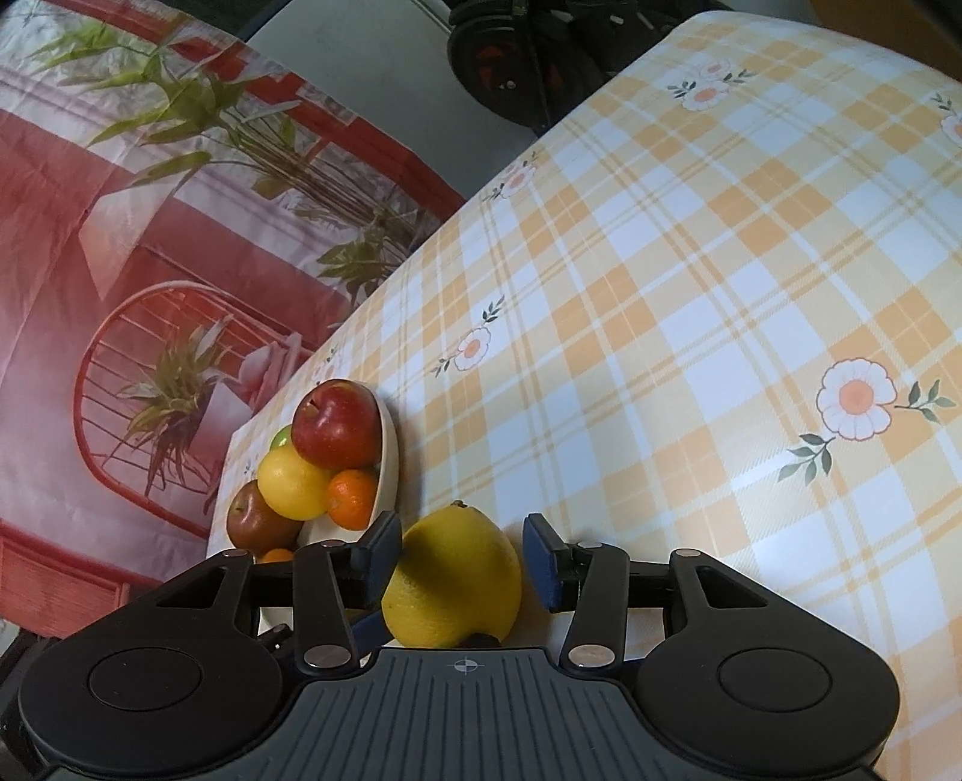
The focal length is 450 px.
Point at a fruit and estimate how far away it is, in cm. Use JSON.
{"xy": [335, 429], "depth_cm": 26.2}
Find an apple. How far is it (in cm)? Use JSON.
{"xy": [255, 530], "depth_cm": 31.5}
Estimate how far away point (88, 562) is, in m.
0.557
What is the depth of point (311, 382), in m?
0.491
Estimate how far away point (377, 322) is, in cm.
41.4
